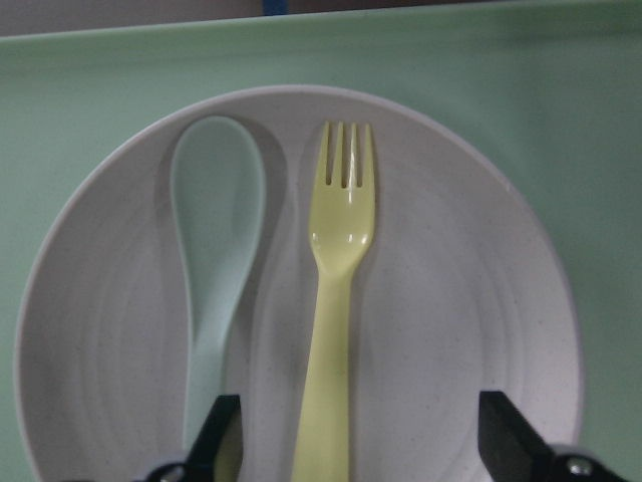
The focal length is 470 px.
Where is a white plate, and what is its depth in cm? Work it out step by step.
Pixel: (462, 305)
Endpoints: (299, 86), (299, 403)
Size in the image = 403 - 86 = 317 px
Actual size ≈ 12.0 cm
Depth = focal length × actual size / size in the image = 470 × 12.0 / 317 = 17.8 cm
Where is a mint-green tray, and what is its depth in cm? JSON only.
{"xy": [536, 82], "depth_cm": 18.7}
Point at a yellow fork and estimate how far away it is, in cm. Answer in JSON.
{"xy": [342, 210], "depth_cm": 17.8}
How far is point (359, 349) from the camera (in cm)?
18.3
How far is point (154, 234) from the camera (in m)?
0.182
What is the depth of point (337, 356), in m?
0.173
